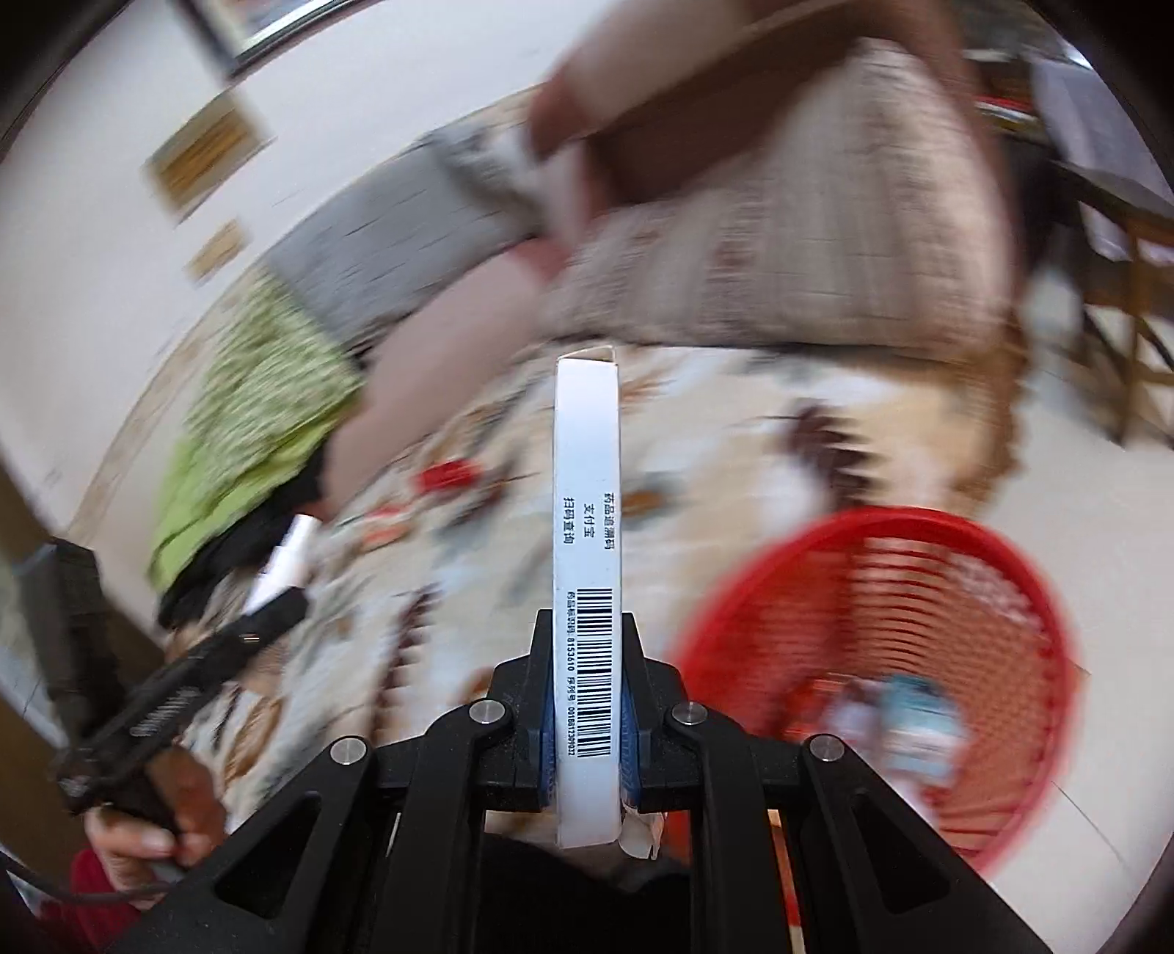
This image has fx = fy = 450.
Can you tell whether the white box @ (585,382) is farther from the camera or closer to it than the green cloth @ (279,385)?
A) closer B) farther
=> A
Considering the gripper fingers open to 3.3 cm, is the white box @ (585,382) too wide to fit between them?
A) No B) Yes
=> A
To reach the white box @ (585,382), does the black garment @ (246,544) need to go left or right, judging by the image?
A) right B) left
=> A
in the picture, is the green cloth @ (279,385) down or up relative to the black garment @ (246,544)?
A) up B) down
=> A
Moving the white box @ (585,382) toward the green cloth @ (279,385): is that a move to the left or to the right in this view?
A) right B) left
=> B
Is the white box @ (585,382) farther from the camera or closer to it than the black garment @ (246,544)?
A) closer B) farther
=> A
